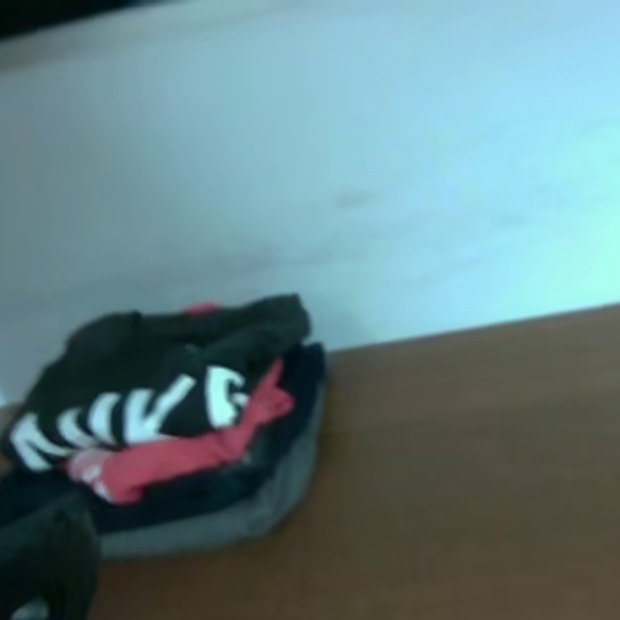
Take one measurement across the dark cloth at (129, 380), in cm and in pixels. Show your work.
Real size ≈ 24.1 cm
Edges: (23, 405), (302, 340)
Size in the image = √((302 − 23)² + (405 − 340)²) = 286 px
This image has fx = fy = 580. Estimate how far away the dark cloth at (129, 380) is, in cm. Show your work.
Depth = focal length × real size / size in the image = 580 × 24.1 / 286 = 48.9 cm
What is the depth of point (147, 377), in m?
0.466
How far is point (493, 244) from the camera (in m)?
0.610
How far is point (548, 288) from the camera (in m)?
0.630
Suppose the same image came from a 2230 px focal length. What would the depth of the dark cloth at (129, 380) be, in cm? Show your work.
Depth = focal length × real size / size in the image = 2230 × 24.1 / 286 = 187.9 cm
